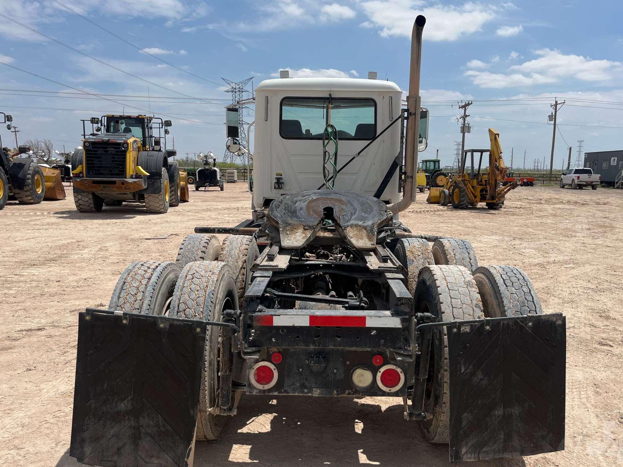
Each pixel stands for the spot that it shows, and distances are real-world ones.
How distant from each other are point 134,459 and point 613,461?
9.30 ft

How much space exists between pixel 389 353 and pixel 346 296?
3.73 feet

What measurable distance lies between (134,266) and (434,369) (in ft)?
6.52

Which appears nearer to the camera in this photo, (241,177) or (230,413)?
(230,413)

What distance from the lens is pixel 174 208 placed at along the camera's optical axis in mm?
19019

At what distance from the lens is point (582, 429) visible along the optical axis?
3435 mm

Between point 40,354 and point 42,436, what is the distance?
156cm

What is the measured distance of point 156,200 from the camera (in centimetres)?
1665

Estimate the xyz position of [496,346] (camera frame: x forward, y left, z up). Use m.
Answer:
(2.58, -0.96, -0.59)

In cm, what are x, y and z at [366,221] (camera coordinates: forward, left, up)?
(420, -46, 10)

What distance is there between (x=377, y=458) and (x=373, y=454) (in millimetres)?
54

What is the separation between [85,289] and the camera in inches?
278

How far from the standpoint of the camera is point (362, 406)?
3804 mm

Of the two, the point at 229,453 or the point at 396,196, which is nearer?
the point at 229,453

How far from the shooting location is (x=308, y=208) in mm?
4352

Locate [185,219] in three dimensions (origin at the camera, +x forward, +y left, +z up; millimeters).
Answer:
(15346, 3825, 413)

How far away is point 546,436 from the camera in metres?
2.61

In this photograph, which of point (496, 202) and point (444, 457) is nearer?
point (444, 457)

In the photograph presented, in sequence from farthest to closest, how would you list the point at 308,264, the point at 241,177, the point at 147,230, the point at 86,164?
1. the point at 241,177
2. the point at 86,164
3. the point at 147,230
4. the point at 308,264

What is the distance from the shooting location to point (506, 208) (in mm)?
22102

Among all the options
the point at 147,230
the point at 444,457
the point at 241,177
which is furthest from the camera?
the point at 241,177

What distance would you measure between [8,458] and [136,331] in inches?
52.0

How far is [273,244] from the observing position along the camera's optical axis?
4306 millimetres
